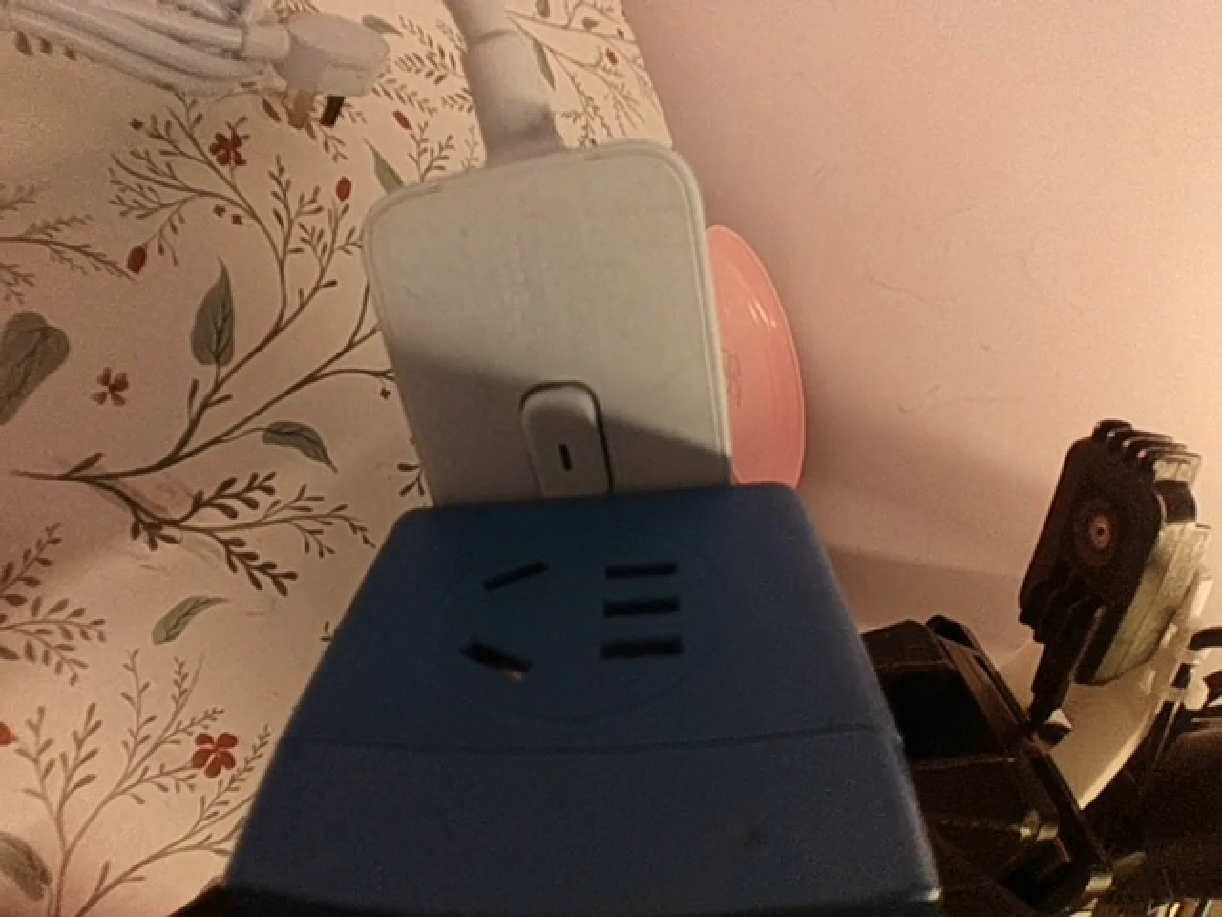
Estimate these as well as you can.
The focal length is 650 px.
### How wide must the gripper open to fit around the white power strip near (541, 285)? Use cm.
About 4.1 centimetres

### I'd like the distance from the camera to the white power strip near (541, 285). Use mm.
About 75 millimetres

